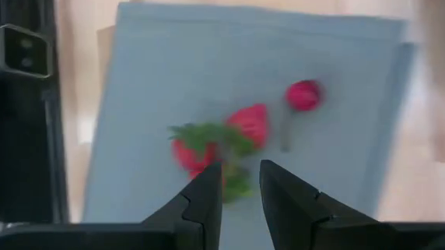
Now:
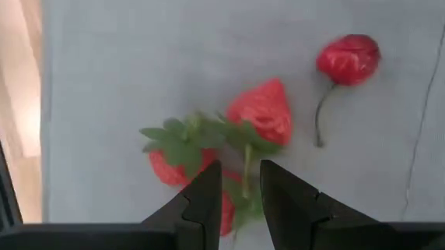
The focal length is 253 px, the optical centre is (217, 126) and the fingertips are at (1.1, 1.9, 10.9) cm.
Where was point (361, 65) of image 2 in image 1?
[310, 99]
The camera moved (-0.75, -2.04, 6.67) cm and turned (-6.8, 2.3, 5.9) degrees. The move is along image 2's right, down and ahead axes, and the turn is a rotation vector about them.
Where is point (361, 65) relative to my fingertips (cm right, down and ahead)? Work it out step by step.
Same point in image 1: (310, 99)
Lens distortion: small
Corrected for the turn = (310, 99) rotated by (6.8, -2.3, -5.9) degrees = (296, 60)
Shift in x = 296 - 361 = -65 px
Pixels from centre = 296 - 217 = 79 px
Depth = (focal length · move right - pixels from centre · move ahead) / shift = (253 · (-0.75) - 79 · 6.67) / (-65) = (-189.75 - 526.93) / (-65) = -716.68 / (-65) = 11.0 cm
Right of the camera = (x - centre x) · depth / focal length = (361 - 217) · 11.0 / 253 = 6.3 cm
Down from the camera = (y - centre y) · depth / focal length = (65 - 126) · 11.0 / 253 = -2.7 cm
Offset = (right, down, depth) - fingertips = (6.3, -2.7, 11.0) - (1.1, 1.9, 10.9) = (5.2, -4.6, 0.1) cm
Is that point where the fingertips would close? no
